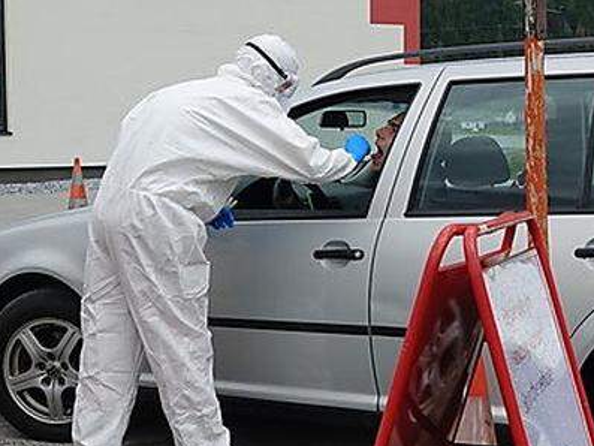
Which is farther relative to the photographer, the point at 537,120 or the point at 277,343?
the point at 277,343

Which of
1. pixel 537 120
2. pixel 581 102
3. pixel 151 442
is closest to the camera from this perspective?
pixel 537 120

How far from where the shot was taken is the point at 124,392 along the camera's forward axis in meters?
5.28

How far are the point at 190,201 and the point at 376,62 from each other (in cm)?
131

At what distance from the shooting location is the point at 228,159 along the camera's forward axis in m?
5.20

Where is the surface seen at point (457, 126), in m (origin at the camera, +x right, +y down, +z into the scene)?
(0.61, -0.37, 5.37)

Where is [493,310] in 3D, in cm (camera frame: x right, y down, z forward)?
(36, 16, 255)

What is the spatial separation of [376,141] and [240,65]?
0.61 m

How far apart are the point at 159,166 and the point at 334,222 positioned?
0.72 metres

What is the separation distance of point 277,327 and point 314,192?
0.56 m

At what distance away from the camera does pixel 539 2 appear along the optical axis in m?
3.21

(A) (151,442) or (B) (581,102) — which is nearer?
(B) (581,102)

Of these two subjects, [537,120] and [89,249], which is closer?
[537,120]

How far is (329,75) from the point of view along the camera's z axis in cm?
632

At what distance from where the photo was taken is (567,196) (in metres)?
5.00

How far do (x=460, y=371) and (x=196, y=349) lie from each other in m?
2.31

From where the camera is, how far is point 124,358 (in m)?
5.31

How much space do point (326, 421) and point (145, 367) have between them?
0.84m

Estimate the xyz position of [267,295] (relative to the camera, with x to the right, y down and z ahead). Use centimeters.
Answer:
(-12, 29, 553)

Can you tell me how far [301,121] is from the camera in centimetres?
590

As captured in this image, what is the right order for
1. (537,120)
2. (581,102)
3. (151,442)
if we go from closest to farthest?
(537,120)
(581,102)
(151,442)

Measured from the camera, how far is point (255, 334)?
556 cm

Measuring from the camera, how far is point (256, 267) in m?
5.55
